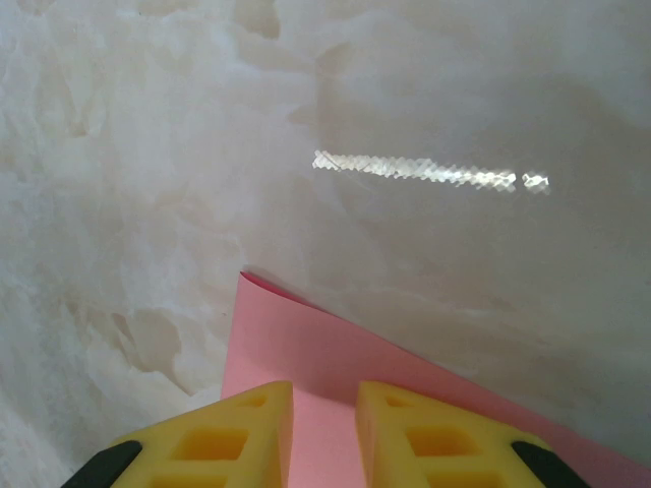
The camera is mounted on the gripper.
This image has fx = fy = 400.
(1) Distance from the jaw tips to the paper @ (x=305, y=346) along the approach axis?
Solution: Roughly 0.9 cm.
